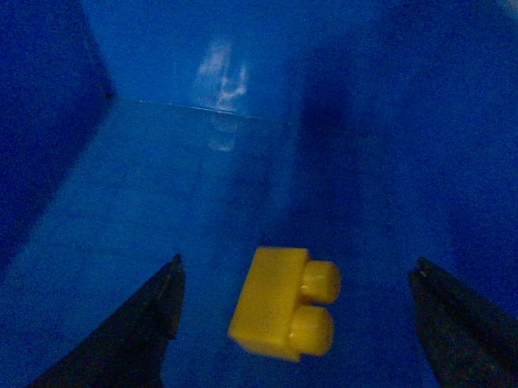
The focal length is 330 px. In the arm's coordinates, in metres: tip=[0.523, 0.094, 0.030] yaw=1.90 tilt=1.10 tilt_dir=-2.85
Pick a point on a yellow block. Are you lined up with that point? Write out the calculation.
Yellow block: at (283, 303)
Where the gripper would land, going straight down: (272, 333)
Offset right in the image ≈ 0.006 m
Offset up in the image ≈ 0.016 m
Image right, in the arm's axes = (cos(yaw), sin(yaw)) = (cos(1.90), sin(1.90)) = (-0.323, 0.946)
Image up, in the arm's axes = (-sin(yaw), cos(yaw)) = (-0.946, -0.323)
Move = offset right × image right + offset up × image up = 0.006 × (-0.323, 0.946) + 0.016 × (-0.946, -0.323) = (-0.017, 0.001) m
Goal = tip + move = (0.523, 0.094) + (-0.017, 0.001) = (0.506, 0.095) m
Distance to move = √((-0.017)² + 0.001²) = 0.017 m
Lined up (within 0.02 m)? 0.017 < 0.02, so yes
